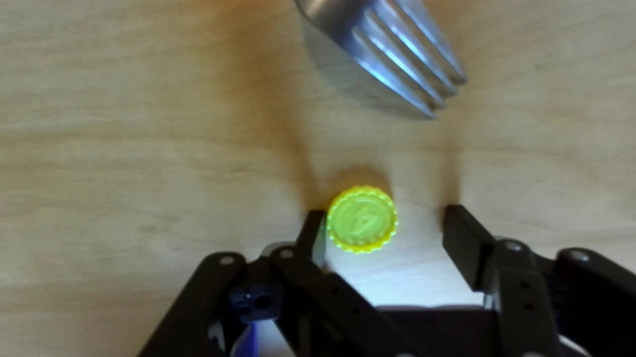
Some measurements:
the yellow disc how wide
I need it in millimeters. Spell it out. thirty-one millimetres
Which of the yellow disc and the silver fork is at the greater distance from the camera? the yellow disc
